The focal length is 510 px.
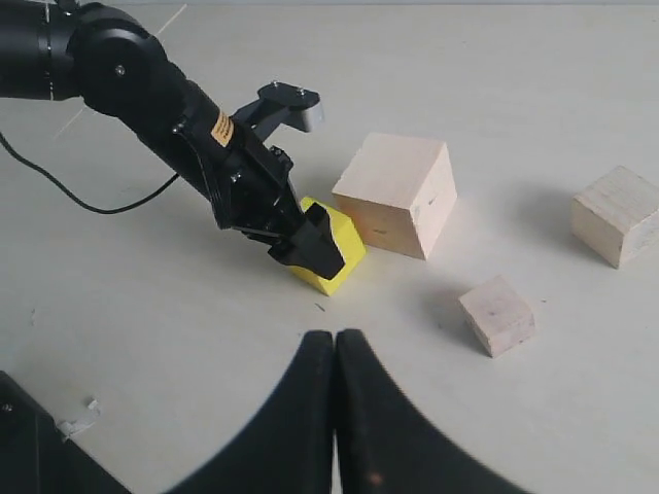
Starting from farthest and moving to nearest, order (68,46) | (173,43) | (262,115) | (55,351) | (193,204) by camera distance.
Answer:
(173,43) > (193,204) > (55,351) > (262,115) > (68,46)

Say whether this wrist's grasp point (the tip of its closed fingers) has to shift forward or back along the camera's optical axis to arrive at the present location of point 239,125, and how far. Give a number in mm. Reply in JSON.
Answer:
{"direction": "forward", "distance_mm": 257}

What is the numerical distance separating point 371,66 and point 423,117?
14.4 centimetres

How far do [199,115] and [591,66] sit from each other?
1.437 ft

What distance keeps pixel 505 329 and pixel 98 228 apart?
1.778 ft

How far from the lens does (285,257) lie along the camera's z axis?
1.421ft

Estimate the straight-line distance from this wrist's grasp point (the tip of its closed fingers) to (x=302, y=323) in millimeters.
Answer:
374

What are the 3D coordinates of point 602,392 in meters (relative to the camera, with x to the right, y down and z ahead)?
(0.197, 0.118, 0.368)

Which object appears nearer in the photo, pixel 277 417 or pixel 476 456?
pixel 277 417

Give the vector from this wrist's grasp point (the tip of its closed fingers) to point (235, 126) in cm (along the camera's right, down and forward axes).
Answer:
(-7.0, -10.9, 25.4)

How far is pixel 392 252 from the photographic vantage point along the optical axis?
501 millimetres

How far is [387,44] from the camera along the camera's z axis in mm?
713

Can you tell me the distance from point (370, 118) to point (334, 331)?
11.29 inches

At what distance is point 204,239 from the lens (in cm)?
60.6

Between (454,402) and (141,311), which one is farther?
(141,311)

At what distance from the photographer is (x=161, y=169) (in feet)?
2.364

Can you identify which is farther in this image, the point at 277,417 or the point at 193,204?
the point at 193,204

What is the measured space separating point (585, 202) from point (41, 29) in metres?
0.398

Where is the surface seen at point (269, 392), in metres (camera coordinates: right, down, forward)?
(-0.053, 0.149, 0.459)

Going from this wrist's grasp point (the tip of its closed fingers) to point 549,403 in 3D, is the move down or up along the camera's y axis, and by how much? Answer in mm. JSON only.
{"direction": "down", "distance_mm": 96}

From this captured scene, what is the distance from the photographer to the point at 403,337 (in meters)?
0.445

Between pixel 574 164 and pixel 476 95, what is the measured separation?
0.152 m

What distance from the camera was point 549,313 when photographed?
0.414 metres

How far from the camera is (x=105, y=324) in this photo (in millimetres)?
577

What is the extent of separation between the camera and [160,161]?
0.734m

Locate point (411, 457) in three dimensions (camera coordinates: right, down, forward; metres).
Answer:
(0.011, 0.031, 0.068)

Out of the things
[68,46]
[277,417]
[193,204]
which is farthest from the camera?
[193,204]
